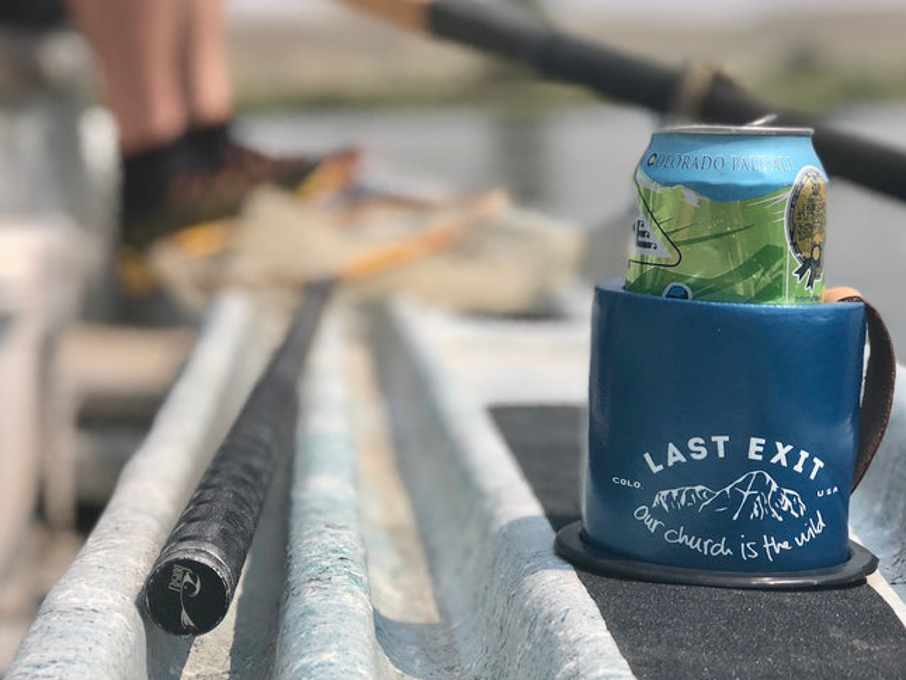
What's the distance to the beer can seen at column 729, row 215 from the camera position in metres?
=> 0.621 m
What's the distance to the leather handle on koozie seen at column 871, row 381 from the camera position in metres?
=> 0.685 m
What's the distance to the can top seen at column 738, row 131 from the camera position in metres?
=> 0.621 m
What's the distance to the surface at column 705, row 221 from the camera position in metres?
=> 0.624 m
